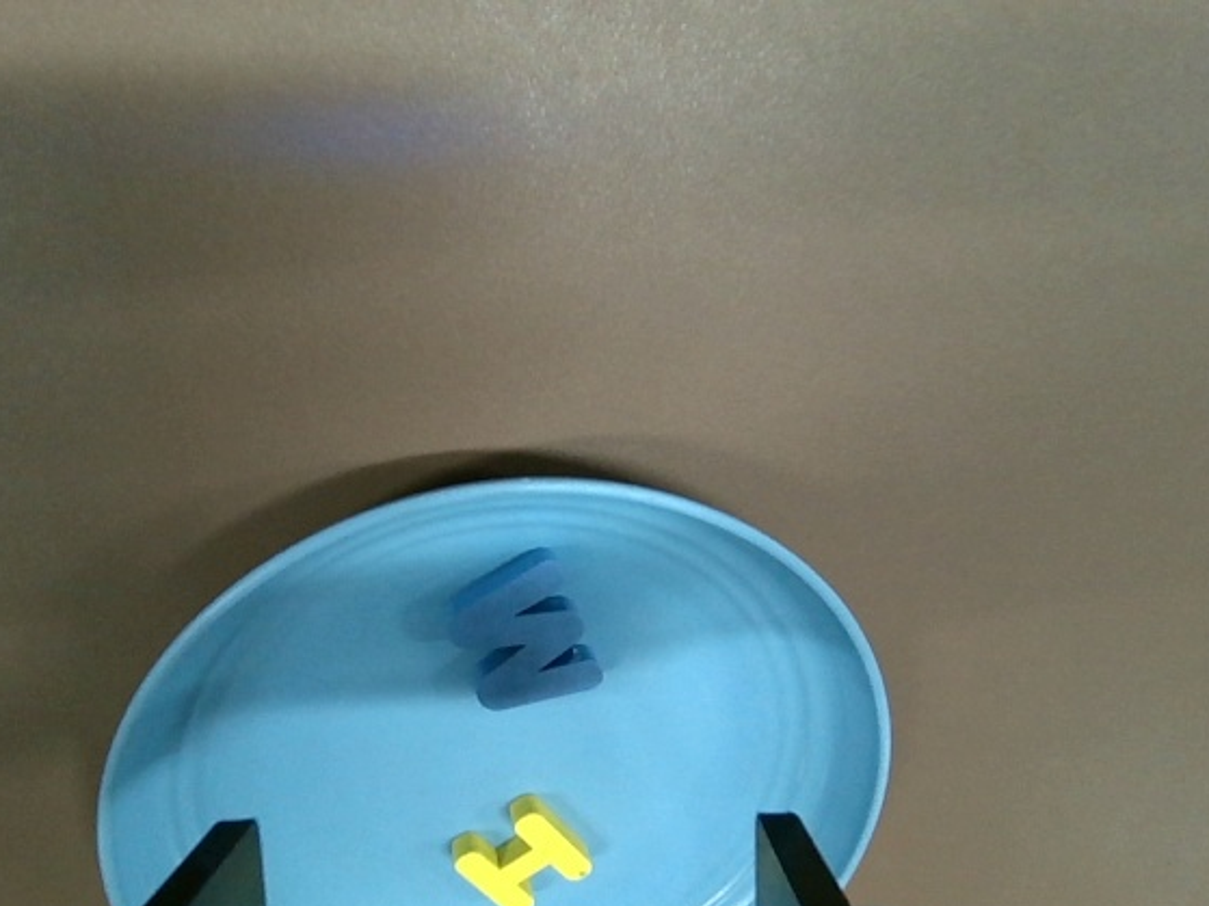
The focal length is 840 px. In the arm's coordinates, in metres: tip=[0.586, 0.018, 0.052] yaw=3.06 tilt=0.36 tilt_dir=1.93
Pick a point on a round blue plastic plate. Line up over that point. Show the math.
Round blue plastic plate: pixel (314, 712)
Where the gripper would land: (490, 684)
Error right in the picture ≈ -0.044 m
Error up in the picture ≈ -0.006 m
Picture right, in the arm's axes = (cos(yaw), sin(yaw)) = (cos(3.06), sin(3.06)) = (-0.997, 0.082)
Picture up, in the arm's axes = (-sin(yaw), cos(yaw)) = (-0.082, -0.997)
Move = error right * picture right + error up * picture up = -0.044 * (-0.997, 0.082) + (-0.006) * (-0.082, -0.997) = (0.044, 0.002) m
New position = tip + move = (0.586, 0.018) + (0.044, 0.002) = (0.630, 0.020) m
Length of the move = sqrt(0.044^2 + 0.002^2) = 0.044 m
Lined up before moving (within 0.02 m)? 0.044 >= 0.02, so no
